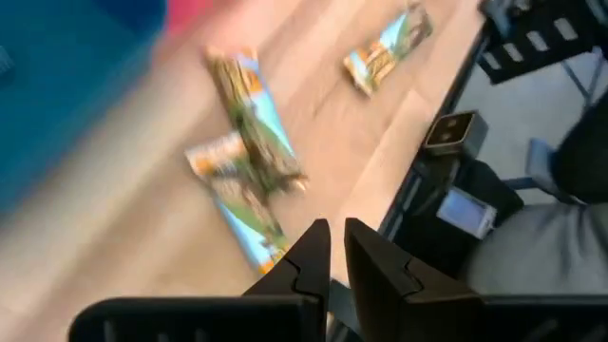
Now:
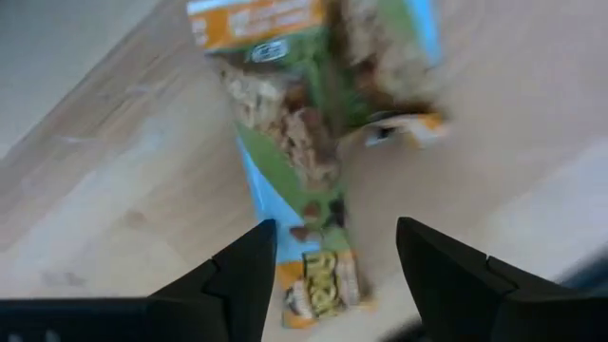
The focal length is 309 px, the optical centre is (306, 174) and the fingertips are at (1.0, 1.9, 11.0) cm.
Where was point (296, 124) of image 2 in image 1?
[249, 193]
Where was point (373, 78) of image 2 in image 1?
[275, 169]
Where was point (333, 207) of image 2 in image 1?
[276, 226]
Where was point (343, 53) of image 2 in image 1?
[260, 161]
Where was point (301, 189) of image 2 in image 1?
[260, 223]
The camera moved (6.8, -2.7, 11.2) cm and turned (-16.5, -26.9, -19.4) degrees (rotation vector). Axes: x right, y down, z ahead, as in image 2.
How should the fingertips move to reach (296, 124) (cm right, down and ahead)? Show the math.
Match in image 1: (249, 193)
Lens distortion: small
With the camera's turn undone = (249, 193) rotated by (16.5, 26.9, 19.4) degrees = (409, 107)
Parallax in x = 409 − 296 = 113 px
Pixels from centre = 409 − 306 = 103 px
Depth = (focal length × move right − pixels from centre × move ahead) / parallax = (309 × 6.8 − 103 × 11.2) / 113 = (2101.2 − 1153.6) / 113 = 947.6 / 113 = 8.4 cm
Right of the camera = (x − centre x) × depth / focal length = (296 − 306) × 8.4 / 309 = -0.3 cm
Down from the camera = (y − centre y) × depth / focal length = (124 − 174) × 8.4 / 309 = -1.4 cm
From the fingertips = (right, down, depth) − fingertips = (-0.3, -1.4, 8.4) − (1.0, 1.9, 11.0) = (-1.3, -3.3, -2.6) cm
Is that point where the fingertips would close? no
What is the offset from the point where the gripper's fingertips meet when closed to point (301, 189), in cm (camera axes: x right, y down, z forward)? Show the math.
Match in image 1: (260, 223)
Lens distortion: small
With the camera's turn undone = (260, 223) rotated by (16.5, 26.9, 19.4) degrees = (408, 140)
Parallax in x = 408 − 301 = 107 px
Pixels from centre = 408 − 306 = 102 px
Depth = (focal length × move right − pixels from centre × move ahead) / parallax = (309 × 6.8 − 102 × 11.2) / 107 = (2101.2 − 1142.4) / 107 = 958.8 / 107 = 9.0 cm
Right of the camera = (x − centre x) × depth / focal length = (301 − 306) × 9.0 / 309 = -0.1 cm
Down from the camera = (y − centre y) × depth / focal length = (189 − 174) × 9.0 / 309 = 0.4 cm
From the fingertips = (right, down, depth) − fingertips = (-0.1, 0.4, 9.0) − (1.0, 1.9, 11.0) = (-1.1, -1.5, -2.0) cm
Is that point where the fingertips would close? no
